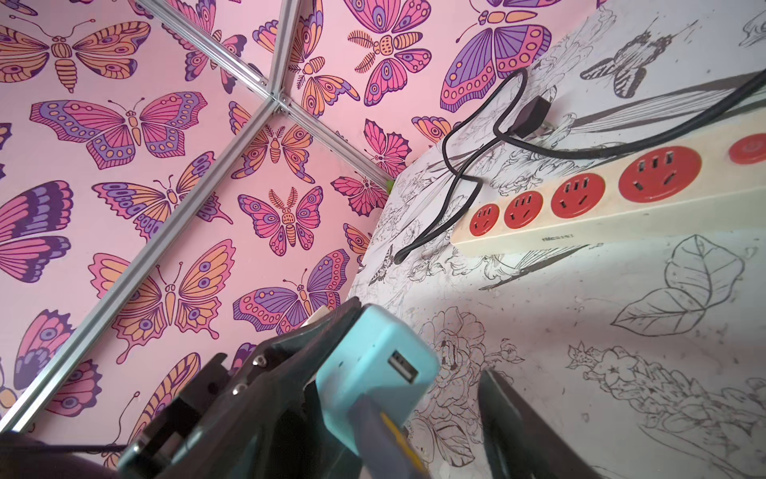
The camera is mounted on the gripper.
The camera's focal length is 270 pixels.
Looking through the camera, the cream power strip is about 0.15 m away.
Seen from the wrist camera, the teal charger sits off the gripper axis vertically, at 0.01 m up.
To point right at the cream power strip, the image-frame shift for the gripper is up.
